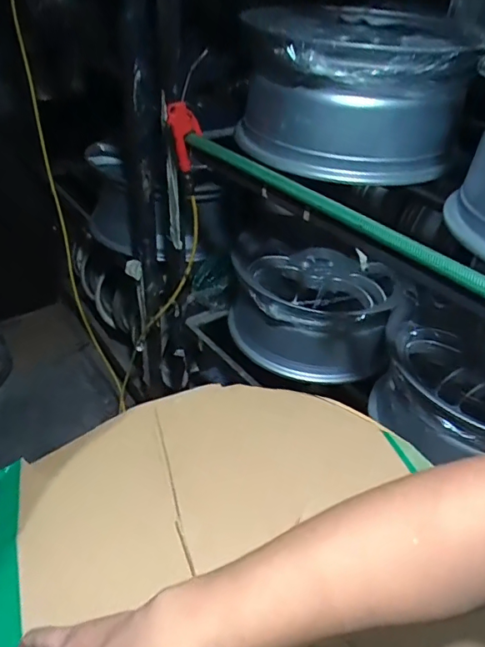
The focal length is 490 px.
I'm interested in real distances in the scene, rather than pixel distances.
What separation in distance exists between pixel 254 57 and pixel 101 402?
161.7cm

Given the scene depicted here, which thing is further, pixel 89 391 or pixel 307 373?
pixel 89 391

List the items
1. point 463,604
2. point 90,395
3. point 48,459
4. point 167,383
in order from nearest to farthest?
point 463,604 → point 48,459 → point 167,383 → point 90,395

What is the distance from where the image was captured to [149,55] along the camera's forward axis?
1053 mm

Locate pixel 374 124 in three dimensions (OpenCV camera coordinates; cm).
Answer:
(22.8, -34.3, 84.1)

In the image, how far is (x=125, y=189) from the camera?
1369 mm

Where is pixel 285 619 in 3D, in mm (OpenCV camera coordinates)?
(25, 173, 286)

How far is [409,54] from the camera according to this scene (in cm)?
76.5

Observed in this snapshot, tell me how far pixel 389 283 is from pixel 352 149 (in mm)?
444

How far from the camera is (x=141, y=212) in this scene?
135.8 centimetres

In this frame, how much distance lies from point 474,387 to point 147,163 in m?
0.920

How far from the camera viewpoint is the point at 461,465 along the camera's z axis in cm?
31.3

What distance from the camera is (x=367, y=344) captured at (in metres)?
1.161

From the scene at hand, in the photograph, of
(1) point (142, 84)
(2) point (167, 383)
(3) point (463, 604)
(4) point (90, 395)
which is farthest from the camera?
(4) point (90, 395)

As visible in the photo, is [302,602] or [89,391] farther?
[89,391]

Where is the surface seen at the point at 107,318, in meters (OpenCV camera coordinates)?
(-0.613, -0.021, 2.210)

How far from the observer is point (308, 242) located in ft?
4.558

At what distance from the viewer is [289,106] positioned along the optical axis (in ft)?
2.822

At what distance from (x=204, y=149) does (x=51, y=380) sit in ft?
4.868

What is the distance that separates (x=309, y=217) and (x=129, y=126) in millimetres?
668

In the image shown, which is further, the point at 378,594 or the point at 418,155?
the point at 418,155

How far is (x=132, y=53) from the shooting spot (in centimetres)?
111.6

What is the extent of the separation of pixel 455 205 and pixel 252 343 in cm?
62.2
